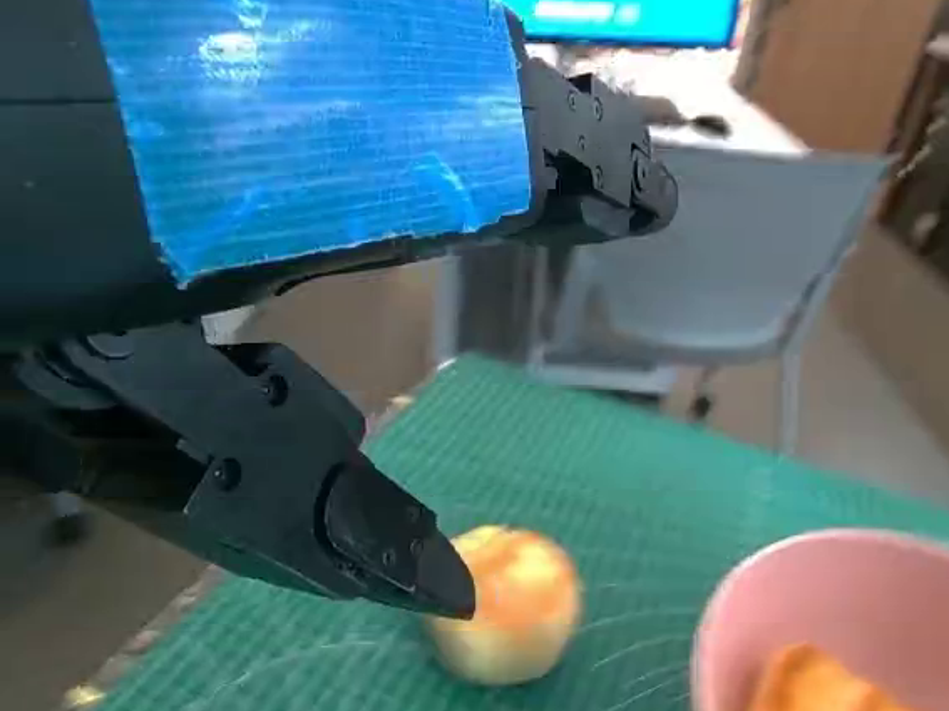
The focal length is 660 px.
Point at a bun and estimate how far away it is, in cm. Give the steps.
Location: (504, 606)
Endpoints: (481, 684), (533, 532)
Size in the image = √((533 - 481)² + (684 - 532)²) = 161 px
Physical size ≈ 7.4 cm
Depth = focal length · physical size / size in the image = 660 · 7.4 / 161 = 30.3 cm
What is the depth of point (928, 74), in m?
2.727
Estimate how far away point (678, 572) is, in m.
0.383
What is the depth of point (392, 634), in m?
0.328
